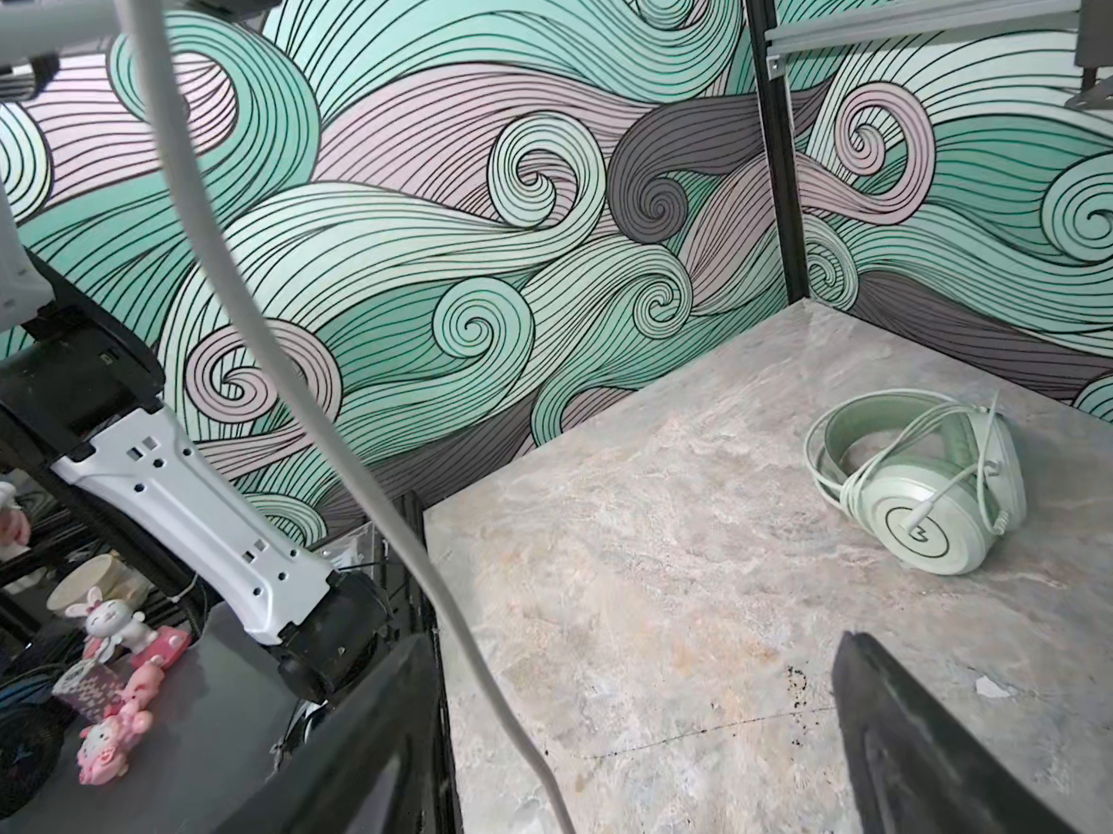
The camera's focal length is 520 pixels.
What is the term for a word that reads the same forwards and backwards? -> A palindrome.
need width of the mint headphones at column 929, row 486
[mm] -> About 151 mm
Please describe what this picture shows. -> The picture shows pale green headphones on a marbled tabletop before a wall of swirling wave patterns, with a white and black robot arm and small pink and white figurines on the left.
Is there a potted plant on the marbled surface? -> No, there is no potted plant on the marbled surface.
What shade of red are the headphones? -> They are pale green, not red.
